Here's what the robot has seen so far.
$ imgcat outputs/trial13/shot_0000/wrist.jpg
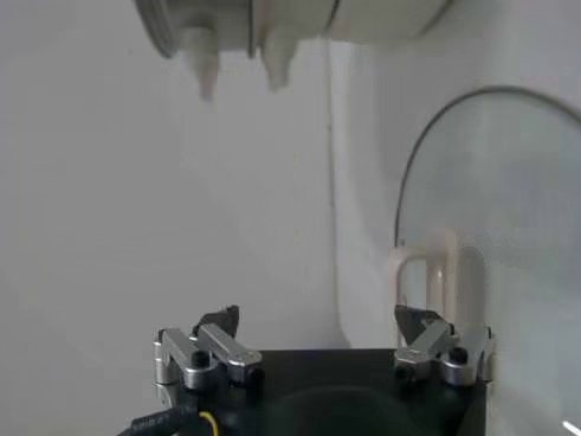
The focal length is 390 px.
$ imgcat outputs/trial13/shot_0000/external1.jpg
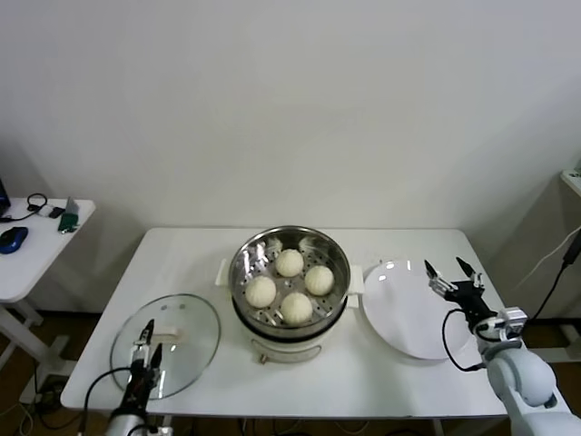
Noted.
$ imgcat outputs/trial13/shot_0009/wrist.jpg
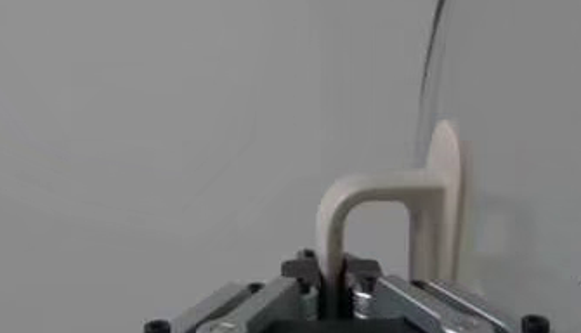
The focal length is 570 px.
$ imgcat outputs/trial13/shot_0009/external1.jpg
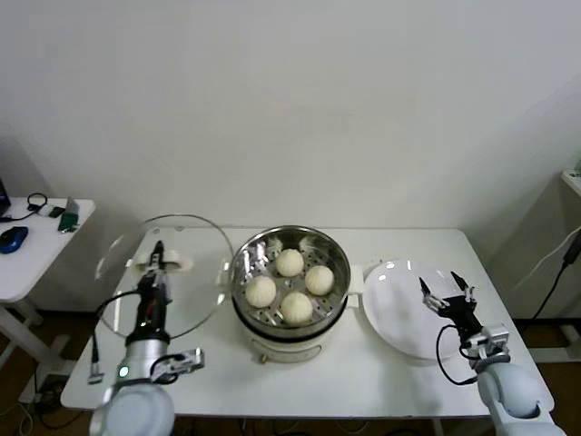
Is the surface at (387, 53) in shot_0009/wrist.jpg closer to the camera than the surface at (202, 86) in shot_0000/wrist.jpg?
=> nope
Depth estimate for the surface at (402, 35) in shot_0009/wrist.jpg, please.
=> 22.9 inches
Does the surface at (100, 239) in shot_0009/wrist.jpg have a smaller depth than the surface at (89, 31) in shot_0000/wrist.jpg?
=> nope
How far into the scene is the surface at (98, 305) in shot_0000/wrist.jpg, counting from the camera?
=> 26.6 inches
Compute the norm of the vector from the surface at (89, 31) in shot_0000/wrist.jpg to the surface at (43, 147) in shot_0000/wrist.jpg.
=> 7.7 inches
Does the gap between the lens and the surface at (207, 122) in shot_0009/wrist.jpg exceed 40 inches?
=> nope
